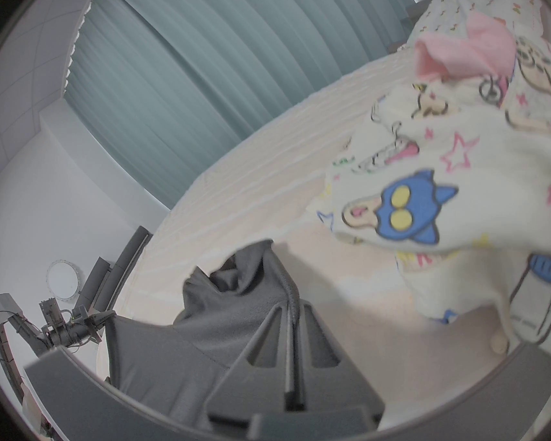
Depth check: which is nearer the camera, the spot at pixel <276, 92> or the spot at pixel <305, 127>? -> spot at pixel <305, 127>
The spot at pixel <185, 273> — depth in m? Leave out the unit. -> 0.277
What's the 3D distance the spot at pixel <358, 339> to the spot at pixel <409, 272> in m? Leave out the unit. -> 0.047
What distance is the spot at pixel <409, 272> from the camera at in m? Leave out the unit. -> 0.063
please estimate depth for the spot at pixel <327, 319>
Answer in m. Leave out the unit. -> 0.095
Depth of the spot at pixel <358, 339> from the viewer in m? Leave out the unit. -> 0.076
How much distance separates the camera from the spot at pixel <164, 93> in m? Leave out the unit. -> 1.091
